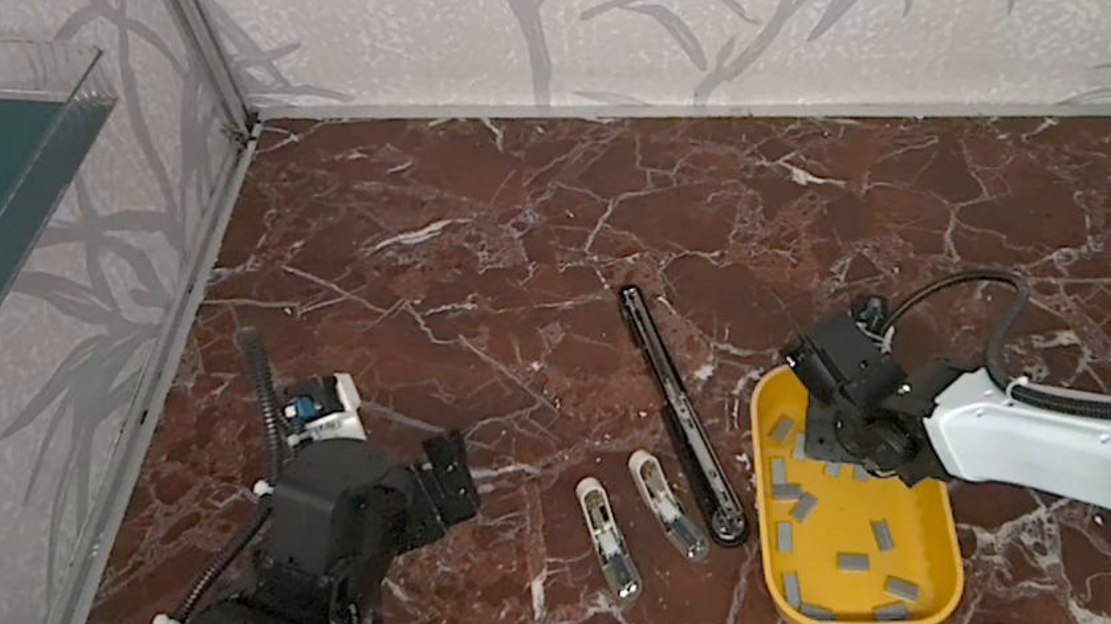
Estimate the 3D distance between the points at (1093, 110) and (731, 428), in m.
0.679
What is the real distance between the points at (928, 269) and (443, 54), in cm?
63.9
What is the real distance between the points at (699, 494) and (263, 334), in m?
0.495
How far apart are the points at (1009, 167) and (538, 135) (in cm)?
58.1
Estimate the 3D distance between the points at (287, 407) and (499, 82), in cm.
64.7
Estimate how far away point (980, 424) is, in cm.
62.4
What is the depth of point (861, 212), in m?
1.146
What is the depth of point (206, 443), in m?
0.954
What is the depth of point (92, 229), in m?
0.983
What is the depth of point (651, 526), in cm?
89.0
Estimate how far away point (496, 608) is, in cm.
85.8
